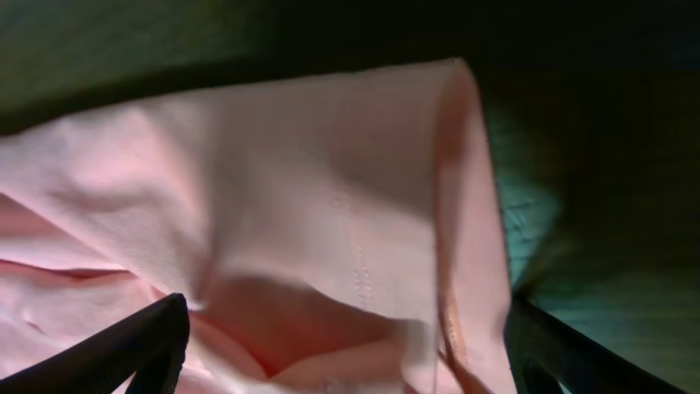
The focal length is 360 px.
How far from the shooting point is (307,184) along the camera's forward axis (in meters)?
0.085

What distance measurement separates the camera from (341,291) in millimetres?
95

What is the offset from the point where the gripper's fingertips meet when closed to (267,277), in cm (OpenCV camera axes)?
(-2.2, -1.2, 0.5)

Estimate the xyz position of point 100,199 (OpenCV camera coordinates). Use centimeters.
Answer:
(-7.4, 0.1, 10.6)

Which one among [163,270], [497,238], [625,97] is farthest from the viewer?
[163,270]

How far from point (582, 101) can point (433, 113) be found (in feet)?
0.088

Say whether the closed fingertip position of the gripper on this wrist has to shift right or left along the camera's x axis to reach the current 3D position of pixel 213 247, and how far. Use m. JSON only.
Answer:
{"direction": "left", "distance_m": 0.038}

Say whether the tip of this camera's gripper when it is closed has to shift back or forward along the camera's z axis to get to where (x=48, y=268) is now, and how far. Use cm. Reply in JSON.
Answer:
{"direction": "forward", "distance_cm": 3.2}

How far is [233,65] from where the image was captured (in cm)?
8.4

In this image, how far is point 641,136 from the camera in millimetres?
64

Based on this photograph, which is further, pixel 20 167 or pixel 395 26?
pixel 20 167

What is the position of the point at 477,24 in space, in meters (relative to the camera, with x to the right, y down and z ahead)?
(0.024, -0.031, 0.064)

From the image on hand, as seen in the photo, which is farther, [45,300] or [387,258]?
[45,300]

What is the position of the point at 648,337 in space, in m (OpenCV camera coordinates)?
(0.073, 0.034, 0.085)

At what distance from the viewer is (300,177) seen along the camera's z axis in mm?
85

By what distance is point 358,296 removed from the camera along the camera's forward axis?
94 millimetres

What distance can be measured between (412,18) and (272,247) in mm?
64

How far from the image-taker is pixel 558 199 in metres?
0.075

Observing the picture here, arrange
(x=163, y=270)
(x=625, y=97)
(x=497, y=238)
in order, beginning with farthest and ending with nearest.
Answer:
(x=163, y=270), (x=497, y=238), (x=625, y=97)

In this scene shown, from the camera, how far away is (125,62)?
0.307ft

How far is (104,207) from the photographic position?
10.7 centimetres

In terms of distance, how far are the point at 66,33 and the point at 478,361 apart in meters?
0.143

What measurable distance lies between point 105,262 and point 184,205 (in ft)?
0.142

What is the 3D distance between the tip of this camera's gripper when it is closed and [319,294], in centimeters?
1.1

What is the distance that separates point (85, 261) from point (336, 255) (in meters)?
0.090

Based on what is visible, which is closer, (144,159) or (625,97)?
(625,97)
